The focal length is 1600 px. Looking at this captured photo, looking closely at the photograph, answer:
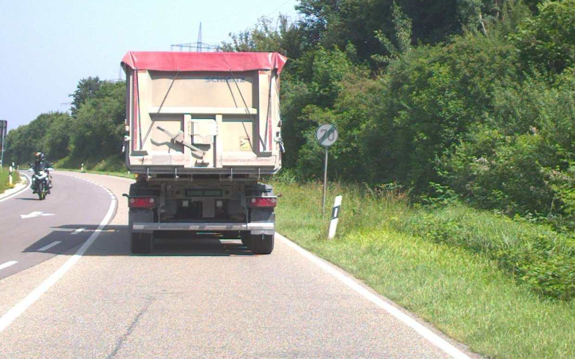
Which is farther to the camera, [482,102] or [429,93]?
[429,93]

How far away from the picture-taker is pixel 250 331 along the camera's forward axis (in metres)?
14.9

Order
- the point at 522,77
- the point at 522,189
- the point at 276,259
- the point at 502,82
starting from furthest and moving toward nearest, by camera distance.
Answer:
the point at 522,77
the point at 502,82
the point at 522,189
the point at 276,259

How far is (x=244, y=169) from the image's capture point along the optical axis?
25333 mm

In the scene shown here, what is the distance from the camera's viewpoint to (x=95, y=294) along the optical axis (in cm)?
1884

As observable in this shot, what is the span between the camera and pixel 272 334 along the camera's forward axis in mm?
14528

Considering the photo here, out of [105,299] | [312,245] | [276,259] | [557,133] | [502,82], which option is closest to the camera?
[105,299]

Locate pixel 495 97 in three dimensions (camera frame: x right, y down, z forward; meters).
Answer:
(5.51, -2.15, 42.39)

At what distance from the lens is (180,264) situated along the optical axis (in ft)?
82.2

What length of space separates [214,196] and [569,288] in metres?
8.39

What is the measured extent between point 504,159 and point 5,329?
80.6 feet

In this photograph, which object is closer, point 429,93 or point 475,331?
point 475,331

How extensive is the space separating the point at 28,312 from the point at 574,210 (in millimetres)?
16028

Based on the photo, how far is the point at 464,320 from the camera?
51.7 feet

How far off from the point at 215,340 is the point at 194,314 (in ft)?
7.52

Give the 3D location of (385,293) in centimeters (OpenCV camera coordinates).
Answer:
(120, 139, 1967)

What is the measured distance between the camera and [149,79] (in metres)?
25.4

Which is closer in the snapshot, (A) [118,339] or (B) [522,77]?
(A) [118,339]

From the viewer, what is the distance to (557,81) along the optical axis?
38675 mm

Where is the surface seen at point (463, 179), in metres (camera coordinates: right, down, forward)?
(4.33, 0.00, 39.49)

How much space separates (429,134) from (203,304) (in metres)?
29.9

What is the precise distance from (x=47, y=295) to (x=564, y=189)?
48.4 ft

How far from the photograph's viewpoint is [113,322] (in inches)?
611
